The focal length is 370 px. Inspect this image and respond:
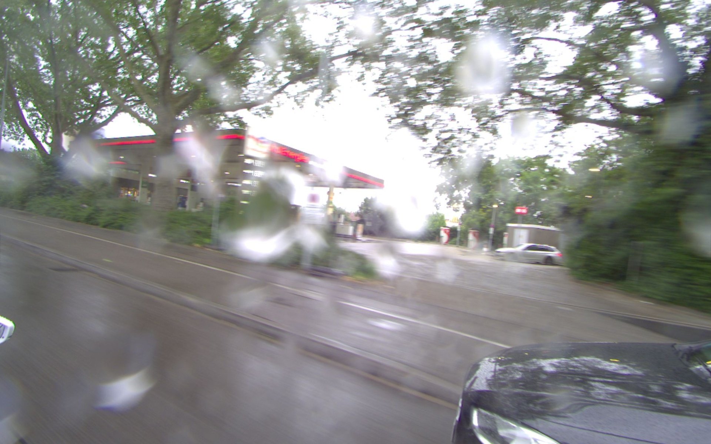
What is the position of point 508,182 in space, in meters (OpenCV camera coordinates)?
(17.25, -5.35, 41.51)

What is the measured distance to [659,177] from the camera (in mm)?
11703

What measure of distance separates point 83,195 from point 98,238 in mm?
8471

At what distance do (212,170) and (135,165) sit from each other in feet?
35.4

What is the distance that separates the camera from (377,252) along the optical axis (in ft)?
72.1

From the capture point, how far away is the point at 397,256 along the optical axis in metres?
20.1

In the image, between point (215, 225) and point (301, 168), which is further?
point (301, 168)

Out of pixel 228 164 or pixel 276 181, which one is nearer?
pixel 228 164

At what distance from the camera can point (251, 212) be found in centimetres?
1310

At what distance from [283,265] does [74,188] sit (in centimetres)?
1809

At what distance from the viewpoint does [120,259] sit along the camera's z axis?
8.74 m

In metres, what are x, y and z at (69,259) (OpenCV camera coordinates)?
(-6.48, 0.60, 8.24)

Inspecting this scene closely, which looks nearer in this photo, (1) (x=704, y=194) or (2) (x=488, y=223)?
(1) (x=704, y=194)

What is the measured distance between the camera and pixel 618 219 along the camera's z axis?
54.3ft

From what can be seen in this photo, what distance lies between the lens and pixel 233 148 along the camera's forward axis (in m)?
22.7

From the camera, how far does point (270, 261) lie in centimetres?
1051

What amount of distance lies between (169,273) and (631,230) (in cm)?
1749

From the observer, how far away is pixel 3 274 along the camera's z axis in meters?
6.48

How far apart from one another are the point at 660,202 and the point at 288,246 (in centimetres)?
1222

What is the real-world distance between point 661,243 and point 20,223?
890 inches

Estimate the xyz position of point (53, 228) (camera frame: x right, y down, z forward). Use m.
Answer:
(-11.45, -0.14, 13.76)

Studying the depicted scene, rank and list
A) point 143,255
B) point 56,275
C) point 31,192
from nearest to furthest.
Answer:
1. point 56,275
2. point 143,255
3. point 31,192

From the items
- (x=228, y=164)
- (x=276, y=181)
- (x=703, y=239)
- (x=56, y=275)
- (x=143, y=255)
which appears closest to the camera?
(x=56, y=275)
